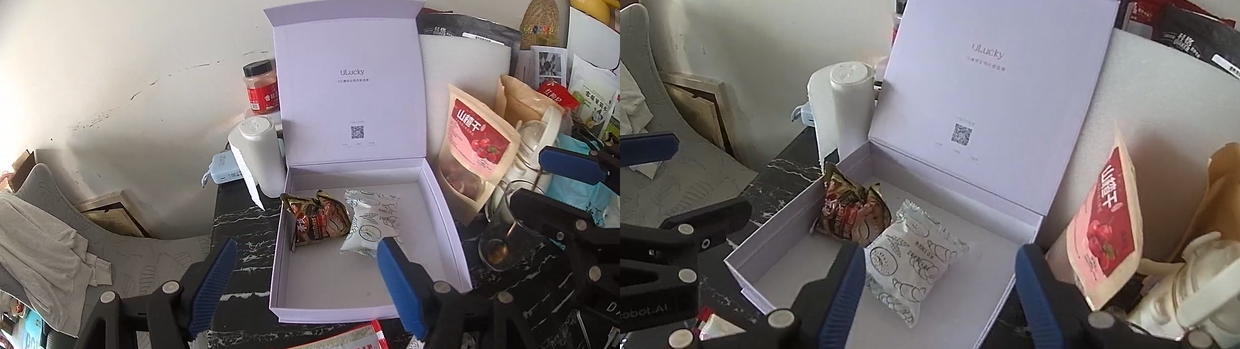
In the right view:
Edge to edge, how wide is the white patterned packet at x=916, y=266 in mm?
Just about 69 mm.
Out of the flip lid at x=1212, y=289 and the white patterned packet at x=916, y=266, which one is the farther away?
The white patterned packet lies farther out.
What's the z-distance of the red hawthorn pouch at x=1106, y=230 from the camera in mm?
I'd estimate 227 mm.
